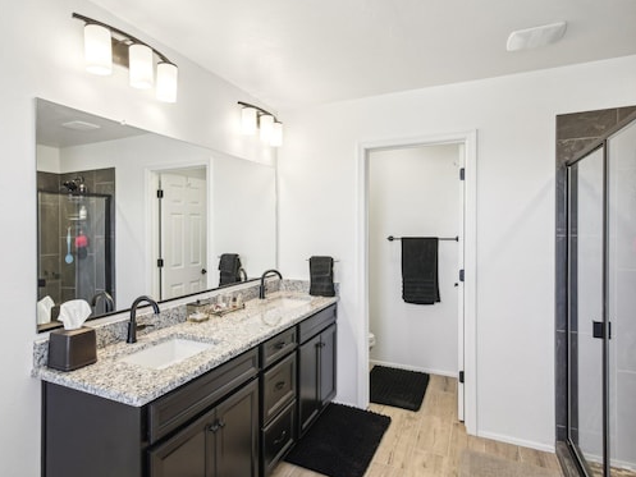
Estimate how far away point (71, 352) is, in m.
1.44
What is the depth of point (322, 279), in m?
2.95
